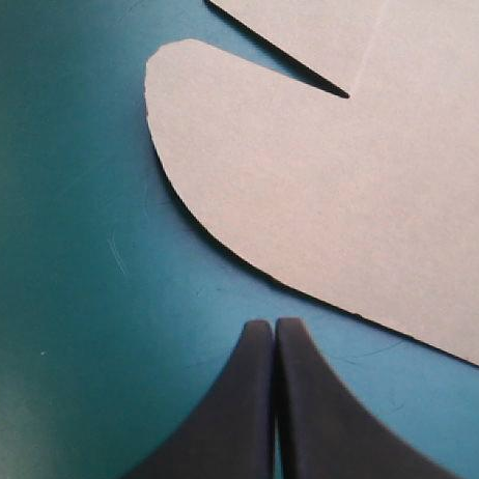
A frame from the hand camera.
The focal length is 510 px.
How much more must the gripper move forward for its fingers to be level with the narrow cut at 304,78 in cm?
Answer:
16.2 centimeters
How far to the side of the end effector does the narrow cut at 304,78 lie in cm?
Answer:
1.8 centimeters to the right
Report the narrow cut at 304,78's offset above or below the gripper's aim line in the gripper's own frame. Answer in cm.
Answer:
4.9 centimeters up
